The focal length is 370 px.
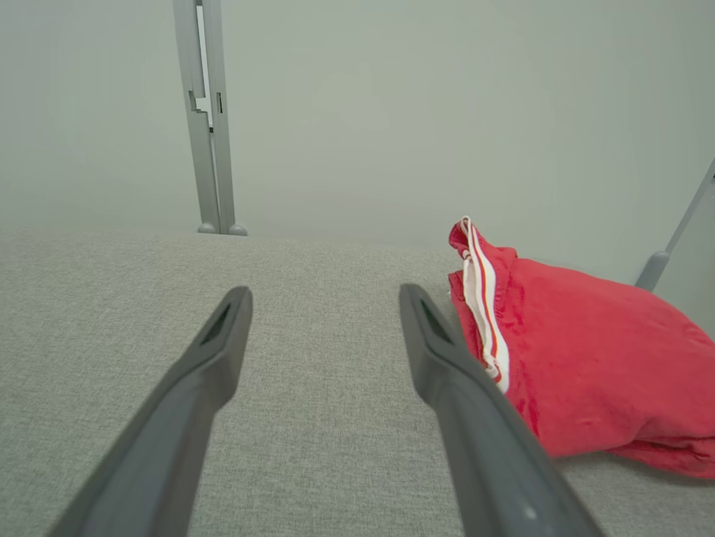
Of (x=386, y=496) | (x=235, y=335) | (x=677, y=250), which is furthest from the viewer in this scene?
(x=677, y=250)

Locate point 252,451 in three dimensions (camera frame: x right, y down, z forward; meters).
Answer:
(-0.060, 0.105, 0.205)

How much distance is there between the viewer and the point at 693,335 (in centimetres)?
29.8

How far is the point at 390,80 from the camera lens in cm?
66.4

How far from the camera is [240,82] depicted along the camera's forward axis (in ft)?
2.104

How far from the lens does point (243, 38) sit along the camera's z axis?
0.610m

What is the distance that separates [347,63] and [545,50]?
13.49 inches

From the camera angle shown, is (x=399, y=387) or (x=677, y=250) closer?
(x=399, y=387)

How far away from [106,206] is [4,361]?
60.2cm

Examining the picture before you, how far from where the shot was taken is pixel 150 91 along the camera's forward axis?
630 mm

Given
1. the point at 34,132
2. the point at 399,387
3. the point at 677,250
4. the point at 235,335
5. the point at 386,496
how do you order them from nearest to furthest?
1. the point at 235,335
2. the point at 386,496
3. the point at 399,387
4. the point at 34,132
5. the point at 677,250

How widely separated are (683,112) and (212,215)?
3.063 feet

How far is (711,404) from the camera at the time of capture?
23.0 centimetres

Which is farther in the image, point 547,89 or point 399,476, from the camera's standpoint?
point 547,89

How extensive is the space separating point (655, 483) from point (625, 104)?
0.724 m

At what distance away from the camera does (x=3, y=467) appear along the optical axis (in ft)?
0.571

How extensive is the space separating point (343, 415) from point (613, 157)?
791 millimetres

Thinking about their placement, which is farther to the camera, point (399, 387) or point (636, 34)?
point (636, 34)

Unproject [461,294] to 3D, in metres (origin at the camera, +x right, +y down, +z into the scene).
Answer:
(0.081, 0.021, 0.305)

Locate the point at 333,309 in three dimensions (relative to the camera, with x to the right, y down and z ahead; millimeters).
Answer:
(-22, 37, 323)

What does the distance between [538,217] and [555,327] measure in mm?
620

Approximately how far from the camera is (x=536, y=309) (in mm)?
269

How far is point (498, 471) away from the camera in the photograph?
63 mm
